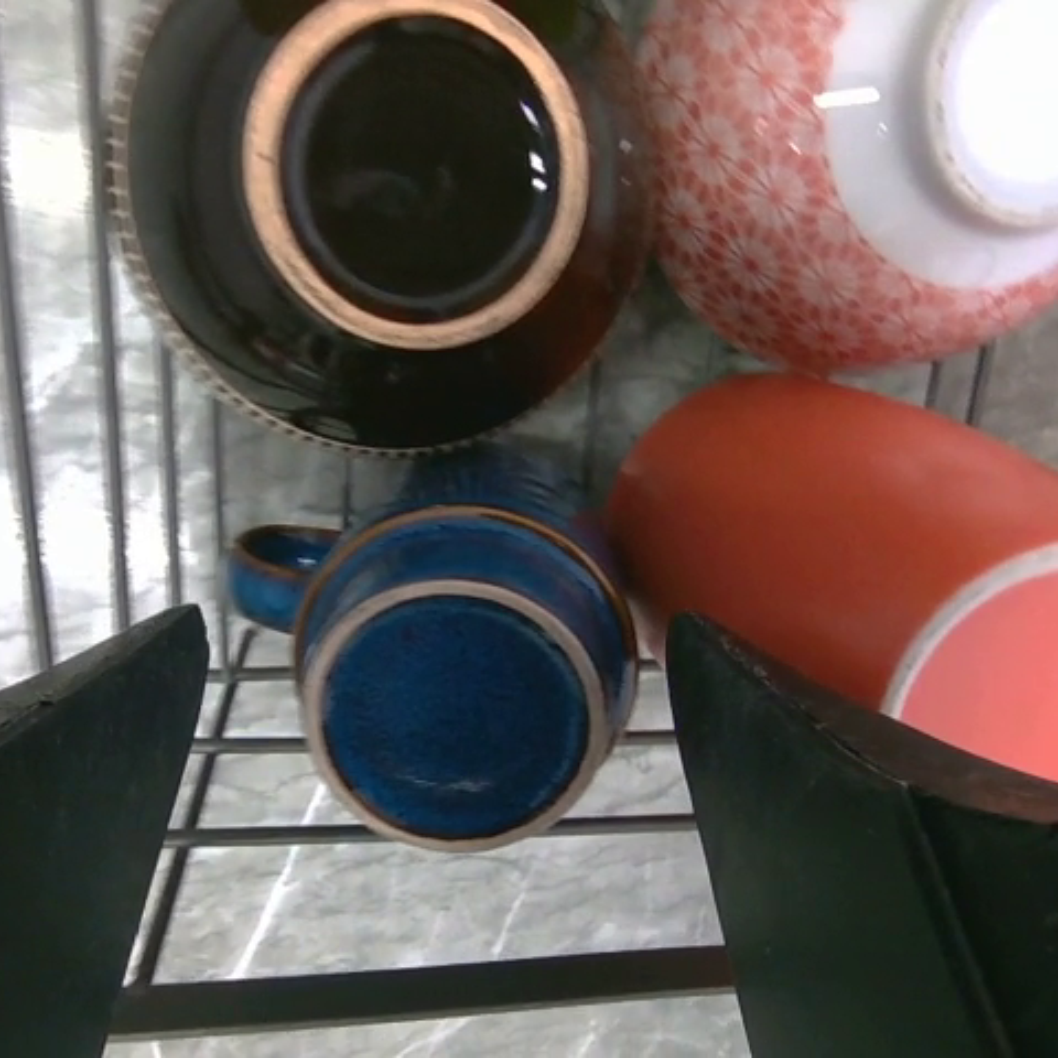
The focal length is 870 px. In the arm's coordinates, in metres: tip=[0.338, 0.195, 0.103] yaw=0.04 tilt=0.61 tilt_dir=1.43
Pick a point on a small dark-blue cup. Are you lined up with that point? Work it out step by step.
Small dark-blue cup: pixel (457, 706)
Spot straight below the gripper: (431, 631)
Offset right in the image ≈ 0.004 m
Offset up in the image ≈ -0.009 m
Image right, in the arm's axes = (cos(yaw), sin(yaw)) = (cos(0.04), sin(0.04)) = (0.999, 0.040)
Image up, in the arm's axes = (-sin(yaw), cos(yaw)) = (-0.040, 0.999)
Move = offset right × image right + offset up × image up = 0.004 × (0.999, 0.040) + (-0.009) × (-0.040, 0.999) = (0.004, -0.009) m
Target = tip + move = (0.338, 0.195) + (0.004, -0.009) = (0.342, 0.186) m
Distance to move = √(0.004² + (-0.009)²) = 0.010 m
Lined up (within 0.02 m)? 0.010 < 0.02, so yes
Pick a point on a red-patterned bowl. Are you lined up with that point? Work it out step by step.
Red-patterned bowl: pixel (845, 197)
Spot straight below the gripper: (431, 631)
Offset right in the image ≈ 0.081 m
Offset up in the image ≈ 0.073 m
Image right, in the arm's axes = (cos(yaw), sin(yaw)) = (cos(0.04), sin(0.04)) = (0.999, 0.040)
Image up, in the arm's axes = (-sin(yaw), cos(yaw)) = (-0.040, 0.999)
Move = offset right × image right + offset up × image up = 0.081 × (0.999, 0.040) + 0.073 × (-0.040, 0.999) = (0.078, 0.076) m
Target = tip + move = (0.338, 0.195) + (0.078, 0.076) = (0.416, 0.271) m
Distance to move = √(0.078² + 0.076²) = 0.109 m
Lined up (within 0.02 m)? 0.109 ≥ 0.02, so no
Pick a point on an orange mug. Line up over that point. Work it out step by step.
Orange mug: pixel (845, 560)
Spot straight below the gripper: (431, 631)
Offset right in the image ≈ 0.065 m
Offset up in the image ≈ 0.015 m
Image right, in the arm's axes = (cos(yaw), sin(yaw)) = (cos(0.04), sin(0.04)) = (0.999, 0.040)
Image up, in the arm's axes = (-sin(yaw), cos(yaw)) = (-0.040, 0.999)
Move = offset right × image right + offset up × image up = 0.065 × (0.999, 0.040) + 0.015 × (-0.040, 0.999) = (0.064, 0.018) m
Target = tip + move = (0.338, 0.195) + (0.064, 0.018) = (0.402, 0.213) m
Distance to move = √(0.064² + 0.018²) = 0.066 m
Lined up to begin with (within 0.02 m)? 0.066 ≥ 0.02, so no
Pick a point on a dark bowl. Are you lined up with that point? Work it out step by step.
Dark bowl: pixel (393, 197)
Spot straight below the gripper: (431, 631)
Offset right in the image ≈ -0.004 m
Offset up in the image ≈ 0.070 m
Image right, in the arm's axes = (cos(yaw), sin(yaw)) = (cos(0.04), sin(0.04)) = (0.999, 0.040)
Image up, in the arm's axes = (-sin(yaw), cos(yaw)) = (-0.040, 0.999)
Move = offset right × image right + offset up × image up = -0.004 × (0.999, 0.040) + 0.070 × (-0.040, 0.999) = (-0.007, 0.070) m
Target = tip + move = (0.338, 0.195) + (-0.007, 0.070) = (0.331, 0.265) m
Distance to move = √((-0.007)² + 0.070²) = 0.070 m
Lined up (within 0.02 m)? 0.070 ≥ 0.02, so no
